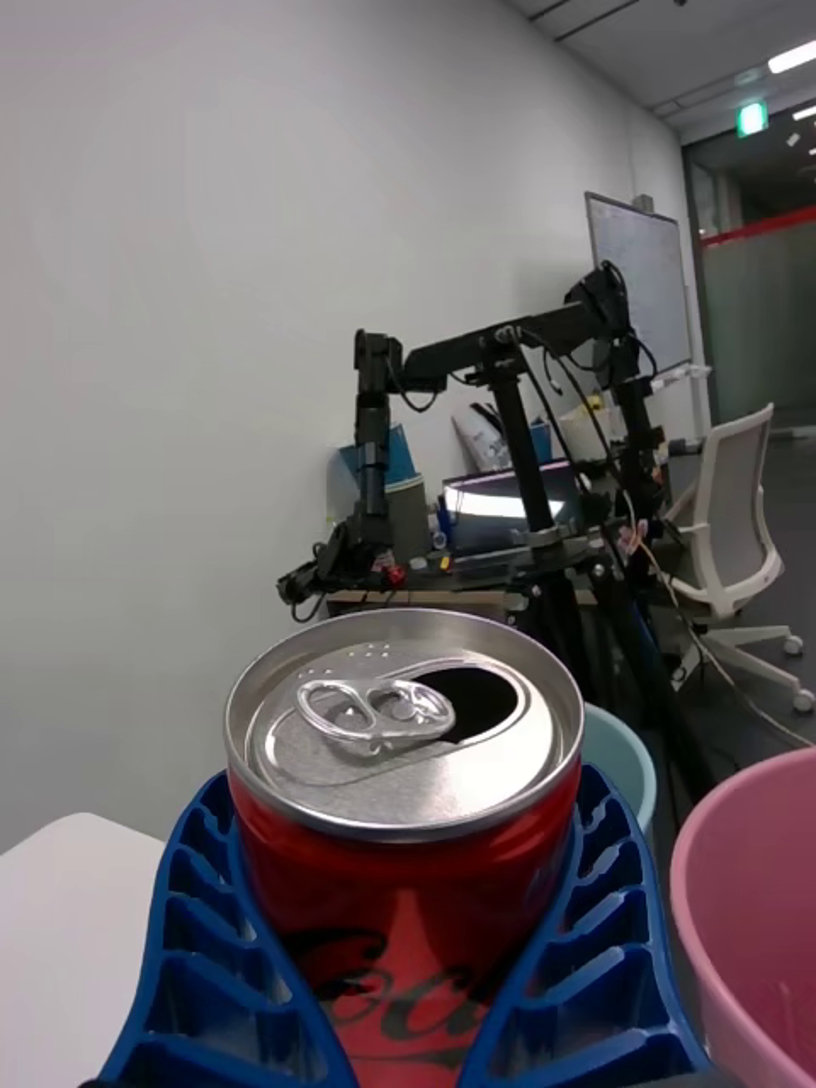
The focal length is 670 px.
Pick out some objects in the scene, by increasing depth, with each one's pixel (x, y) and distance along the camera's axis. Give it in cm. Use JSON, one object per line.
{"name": "pink plastic bucket", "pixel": [743, 864], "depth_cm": 24.8}
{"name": "light blue bucket", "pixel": [609, 743], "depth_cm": 31.1}
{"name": "computer monitor", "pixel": [487, 515], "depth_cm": 180.8}
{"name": "white office chair", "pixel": [731, 556], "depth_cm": 212.4}
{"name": "whiteboard", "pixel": [646, 249], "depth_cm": 363.0}
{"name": "green exit sign", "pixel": [752, 119], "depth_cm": 567.8}

